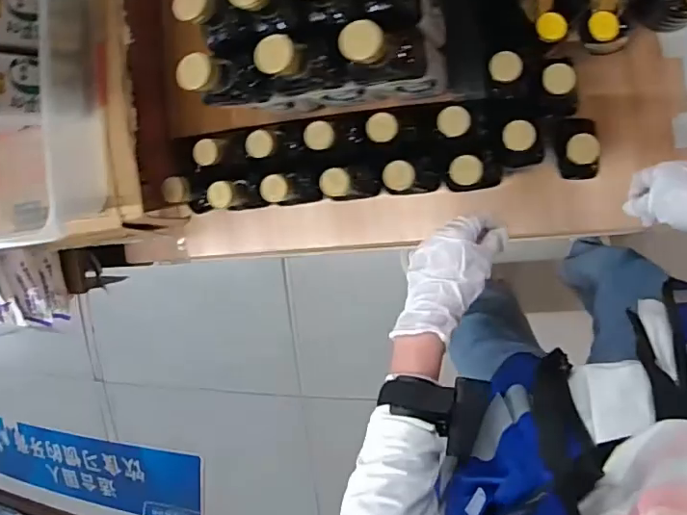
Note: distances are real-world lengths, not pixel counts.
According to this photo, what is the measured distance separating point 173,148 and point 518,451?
0.577m

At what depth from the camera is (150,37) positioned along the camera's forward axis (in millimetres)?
742

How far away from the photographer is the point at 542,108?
65.4 cm

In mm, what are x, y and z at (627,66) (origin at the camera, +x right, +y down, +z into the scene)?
(397, -272, 735)

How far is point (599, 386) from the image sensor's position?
447mm

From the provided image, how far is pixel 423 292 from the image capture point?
537mm

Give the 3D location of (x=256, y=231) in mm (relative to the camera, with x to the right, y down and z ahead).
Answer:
(-143, -42, 961)

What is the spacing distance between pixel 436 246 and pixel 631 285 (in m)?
0.431

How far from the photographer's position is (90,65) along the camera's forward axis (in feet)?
2.107

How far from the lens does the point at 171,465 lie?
2.023 m

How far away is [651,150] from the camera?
2.486ft

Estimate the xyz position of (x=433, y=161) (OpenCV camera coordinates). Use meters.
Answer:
(0.102, -0.109, 0.659)

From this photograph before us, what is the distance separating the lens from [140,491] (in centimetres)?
207.8

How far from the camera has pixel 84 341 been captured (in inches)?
79.22
